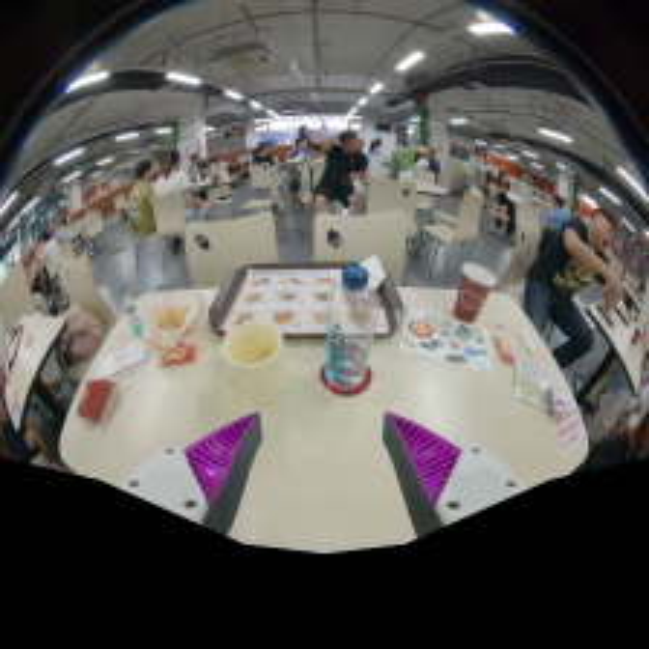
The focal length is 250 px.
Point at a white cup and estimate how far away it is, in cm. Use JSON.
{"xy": [250, 352], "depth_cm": 40.7}
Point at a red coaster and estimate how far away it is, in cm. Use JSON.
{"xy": [366, 383], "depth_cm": 42.2}
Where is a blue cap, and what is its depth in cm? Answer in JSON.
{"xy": [354, 279], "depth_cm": 28.2}
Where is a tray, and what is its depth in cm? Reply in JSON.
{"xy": [389, 296], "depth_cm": 57.0}
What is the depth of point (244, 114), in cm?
480.7
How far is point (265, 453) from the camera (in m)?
0.324
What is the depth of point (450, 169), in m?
5.029
